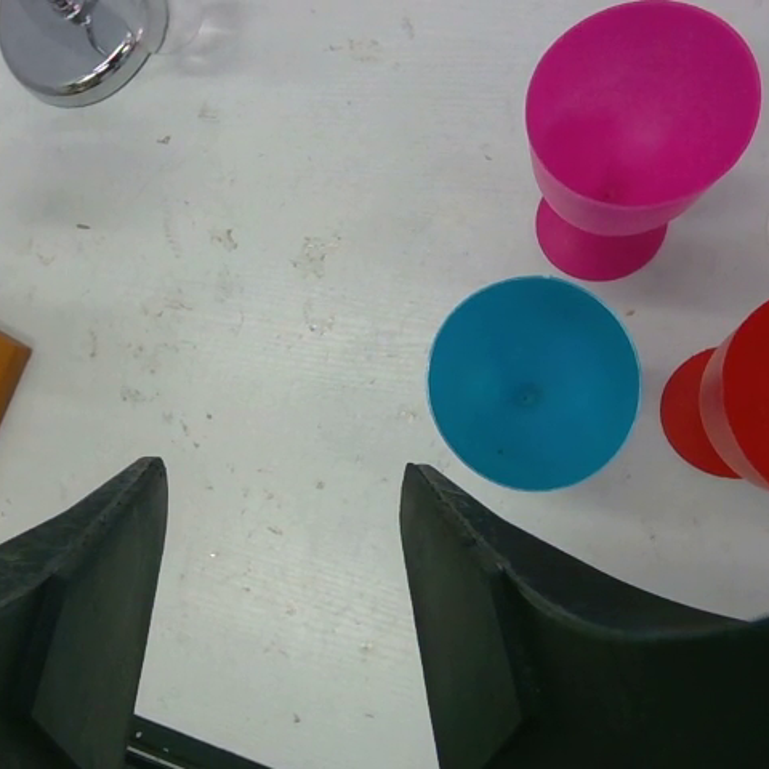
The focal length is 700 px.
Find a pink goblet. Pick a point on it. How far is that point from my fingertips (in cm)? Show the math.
Where the fingertips would meet: at (280, 468), depth ≈ 14.9 cm
Pink goblet: at (646, 84), depth ≈ 27.2 cm
Forward = object depth - fingertip depth = 27.2 - 14.9 = 12.3 cm
Right of the fingertips ≈ 14.2 cm
Down from the fingertips ≈ -13.6 cm
Total distance = √(forward² + right² + down²) = √(12.3² + 14.2² + (-13.6)²) = 23.2 cm
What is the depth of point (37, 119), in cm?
56.3
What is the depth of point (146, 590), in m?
0.127
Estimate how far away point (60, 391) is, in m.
0.539
